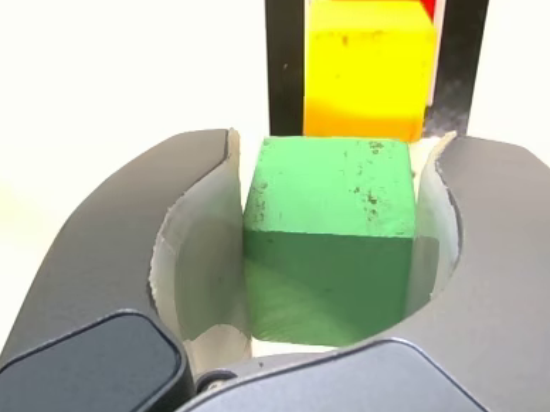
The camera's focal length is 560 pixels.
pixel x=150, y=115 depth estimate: 28 cm
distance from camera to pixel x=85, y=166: 31 cm
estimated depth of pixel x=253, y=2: 25 cm
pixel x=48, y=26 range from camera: 26 cm
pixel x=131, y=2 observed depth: 25 cm
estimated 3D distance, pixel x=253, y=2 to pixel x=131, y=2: 6 cm
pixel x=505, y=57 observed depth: 26 cm
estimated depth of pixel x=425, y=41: 17 cm
